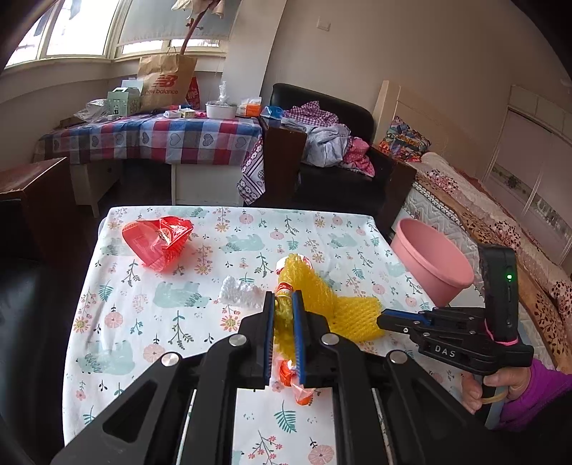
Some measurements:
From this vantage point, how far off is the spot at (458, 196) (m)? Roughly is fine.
1.04 metres
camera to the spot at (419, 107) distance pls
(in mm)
1387 millimetres
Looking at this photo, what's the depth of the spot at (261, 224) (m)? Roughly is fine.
0.37 metres
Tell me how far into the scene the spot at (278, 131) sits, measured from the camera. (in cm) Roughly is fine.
86 centimetres
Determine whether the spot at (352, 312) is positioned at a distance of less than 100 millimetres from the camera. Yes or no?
no
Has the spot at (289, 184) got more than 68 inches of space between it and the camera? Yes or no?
no
